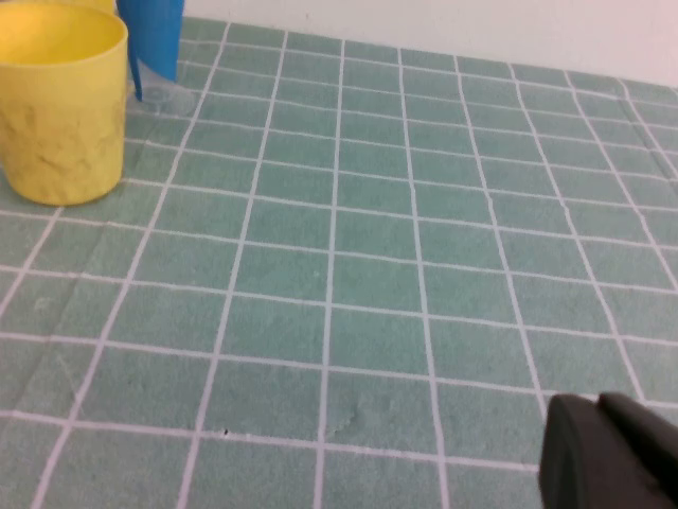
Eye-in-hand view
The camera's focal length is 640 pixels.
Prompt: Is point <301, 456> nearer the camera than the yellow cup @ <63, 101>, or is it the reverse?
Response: point <301, 456>

